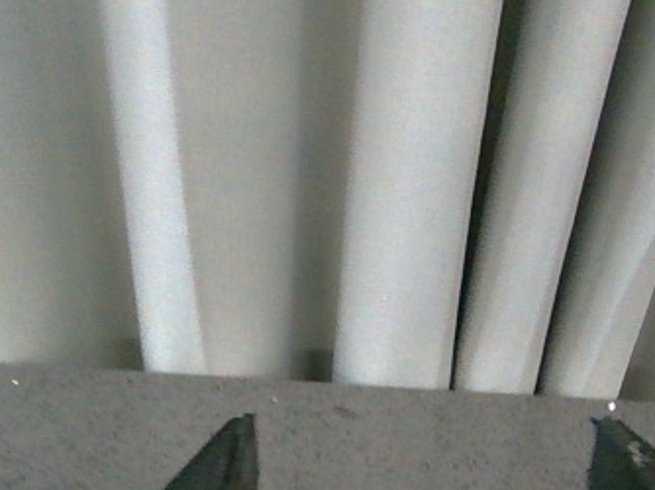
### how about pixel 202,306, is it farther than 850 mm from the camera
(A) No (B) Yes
(A) No

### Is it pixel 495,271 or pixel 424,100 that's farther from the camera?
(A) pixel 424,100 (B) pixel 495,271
(B) pixel 495,271

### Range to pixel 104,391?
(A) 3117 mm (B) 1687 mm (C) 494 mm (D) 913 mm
(C) 494 mm

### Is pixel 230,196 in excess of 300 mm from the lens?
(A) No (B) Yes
(B) Yes

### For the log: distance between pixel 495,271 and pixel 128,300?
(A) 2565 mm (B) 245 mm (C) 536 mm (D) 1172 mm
(B) 245 mm

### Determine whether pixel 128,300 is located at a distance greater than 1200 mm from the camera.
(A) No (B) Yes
(A) No

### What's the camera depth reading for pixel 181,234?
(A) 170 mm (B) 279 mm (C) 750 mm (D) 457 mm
(D) 457 mm

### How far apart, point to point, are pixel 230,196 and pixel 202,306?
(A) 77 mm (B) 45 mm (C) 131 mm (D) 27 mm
(A) 77 mm

